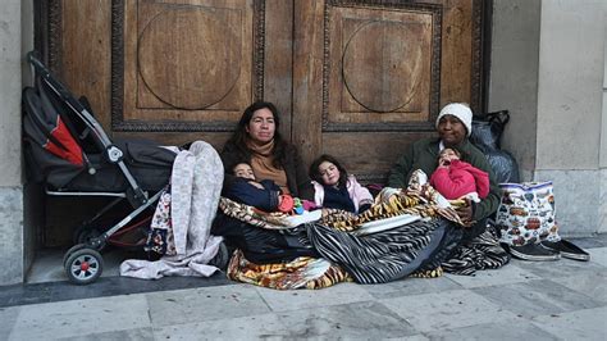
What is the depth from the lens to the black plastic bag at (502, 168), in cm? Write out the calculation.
Opposite edges: (496, 149), (512, 182)
Physical size across the line of sight ≈ 29.4 cm
Size in pixels = √((512 − 496)² + (182 − 149)²) = 37 px
Focal length ≈ 600 px
Depth = focal length × physical size / size in pixels = 600 × 29.4 / 37 = 476.8 cm
